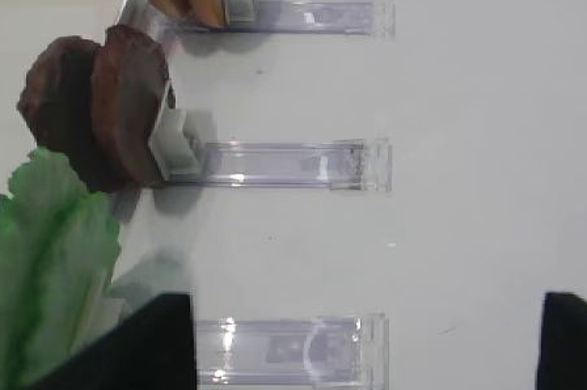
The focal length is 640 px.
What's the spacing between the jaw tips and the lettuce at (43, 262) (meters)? It measures 0.170 m.
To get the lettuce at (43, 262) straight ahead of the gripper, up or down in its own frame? It's down.
